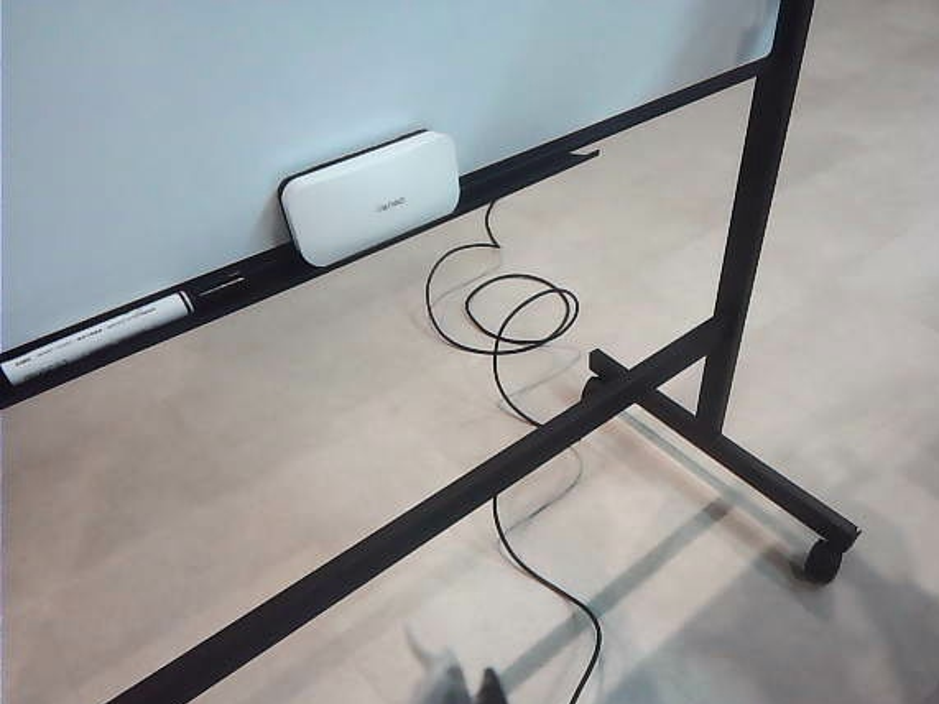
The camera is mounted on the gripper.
**To put the castor wheel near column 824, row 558 dead centre, is aiming the camera a bit more to the left the correct fix?**
no

**To blur out the castor wheel for privacy, which half of the image should I blur, left or right?**
right

